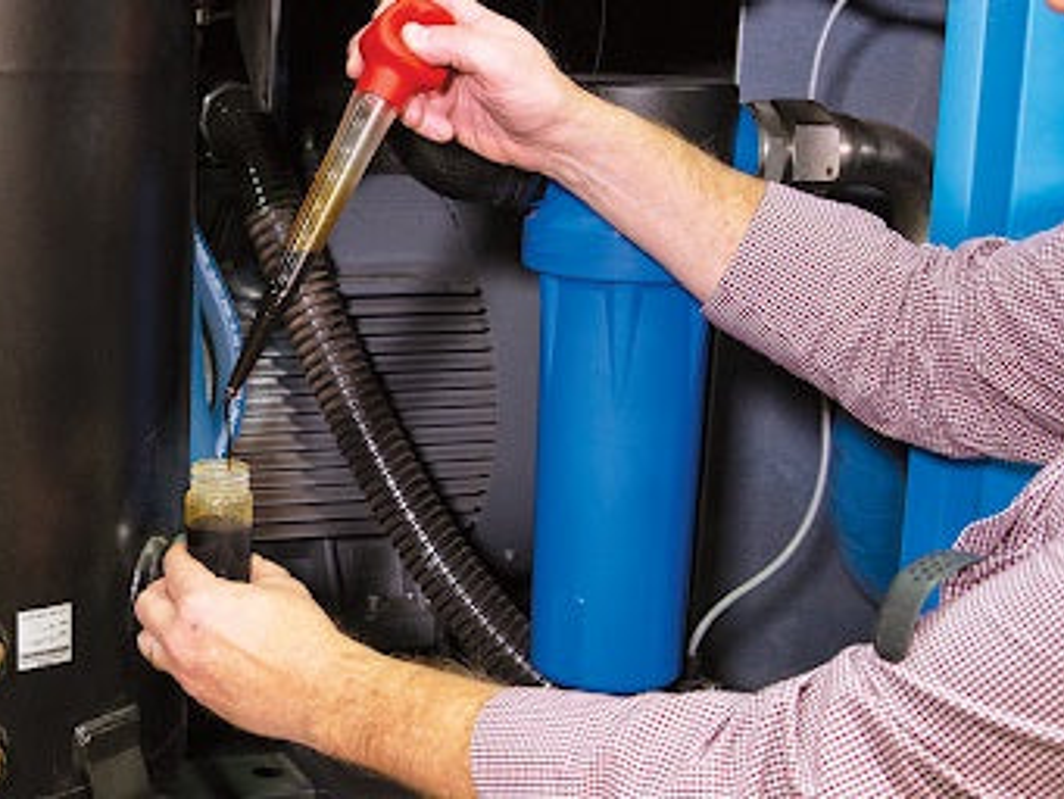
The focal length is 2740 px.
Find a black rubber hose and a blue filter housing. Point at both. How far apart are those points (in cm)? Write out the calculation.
Black rubber hose: pixel (366, 404), depth ≈ 183.3 cm
Blue filter housing: pixel (610, 454), depth ≈ 176.6 cm
Offset across the image ≈ 15.9 cm
Depth offset = 183.3 − 176.6 = 6.7 cm
Distance = √(offset across the image² + depth offset²) = √(15.9² + 6.7²) = 17.3 cm
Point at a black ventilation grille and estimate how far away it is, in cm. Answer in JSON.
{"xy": [419, 388], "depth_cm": 197.9}
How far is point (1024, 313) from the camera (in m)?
1.74
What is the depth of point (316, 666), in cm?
156.8
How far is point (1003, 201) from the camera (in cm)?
177.4
